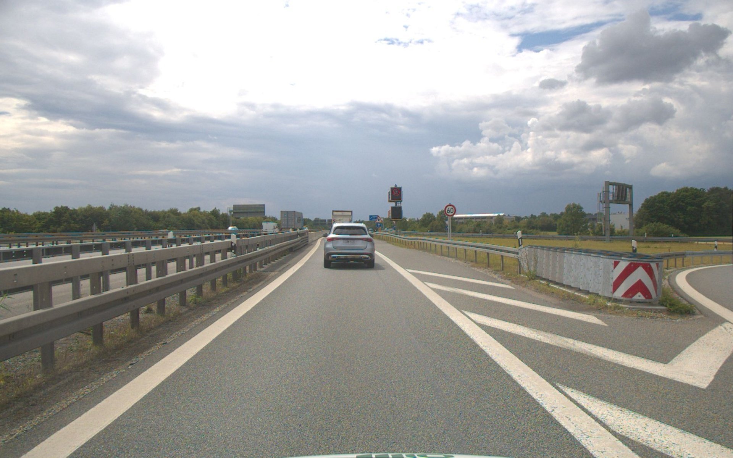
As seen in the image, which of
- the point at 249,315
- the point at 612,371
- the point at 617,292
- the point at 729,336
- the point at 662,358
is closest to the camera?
the point at 612,371

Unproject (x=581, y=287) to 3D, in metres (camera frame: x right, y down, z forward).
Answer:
(4.87, 1.38, 14.33)

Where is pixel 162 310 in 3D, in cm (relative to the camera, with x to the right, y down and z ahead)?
(-364, 141, 1065)

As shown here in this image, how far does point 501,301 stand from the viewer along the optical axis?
42.5 ft

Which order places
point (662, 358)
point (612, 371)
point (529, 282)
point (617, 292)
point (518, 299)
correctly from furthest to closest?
point (529, 282)
point (518, 299)
point (617, 292)
point (662, 358)
point (612, 371)

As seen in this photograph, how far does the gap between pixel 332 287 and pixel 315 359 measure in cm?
863

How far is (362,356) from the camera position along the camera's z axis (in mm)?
7349

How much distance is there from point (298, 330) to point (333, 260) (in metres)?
12.3

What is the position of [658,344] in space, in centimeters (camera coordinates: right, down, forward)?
(395, 157, 850)

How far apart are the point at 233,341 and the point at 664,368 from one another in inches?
210

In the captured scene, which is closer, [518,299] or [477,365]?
[477,365]

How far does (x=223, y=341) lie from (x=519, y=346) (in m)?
3.96

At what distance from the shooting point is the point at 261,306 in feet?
40.1

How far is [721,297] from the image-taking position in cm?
1552

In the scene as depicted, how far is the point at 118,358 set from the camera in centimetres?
728

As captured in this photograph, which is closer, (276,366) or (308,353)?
(276,366)

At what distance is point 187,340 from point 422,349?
3.18 m

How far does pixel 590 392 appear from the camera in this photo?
5772mm

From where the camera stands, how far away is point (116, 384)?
604 cm

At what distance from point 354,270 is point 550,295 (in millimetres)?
9744

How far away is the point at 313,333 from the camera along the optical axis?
9.00 meters

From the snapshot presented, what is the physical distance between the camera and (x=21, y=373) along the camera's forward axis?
21.5 feet

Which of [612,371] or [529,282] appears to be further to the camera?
[529,282]
